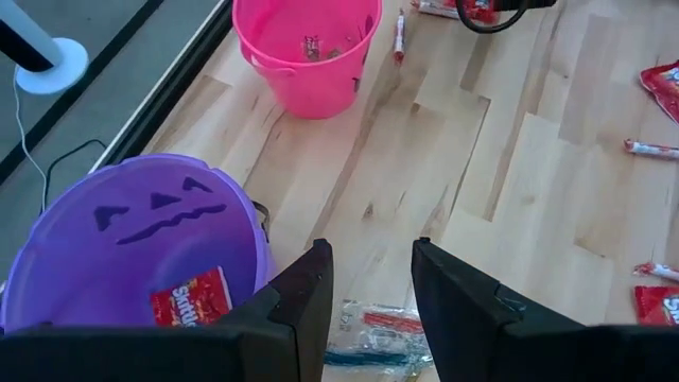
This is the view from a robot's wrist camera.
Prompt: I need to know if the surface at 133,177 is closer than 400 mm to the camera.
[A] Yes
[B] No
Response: A

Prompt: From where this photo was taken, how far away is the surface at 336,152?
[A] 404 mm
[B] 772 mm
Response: A

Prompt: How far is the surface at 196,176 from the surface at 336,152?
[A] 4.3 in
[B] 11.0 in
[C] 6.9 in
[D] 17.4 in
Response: C

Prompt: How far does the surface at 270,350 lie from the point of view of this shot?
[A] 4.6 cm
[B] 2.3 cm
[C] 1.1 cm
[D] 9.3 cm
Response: A

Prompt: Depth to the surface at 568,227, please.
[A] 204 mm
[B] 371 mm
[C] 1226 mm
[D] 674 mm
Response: B

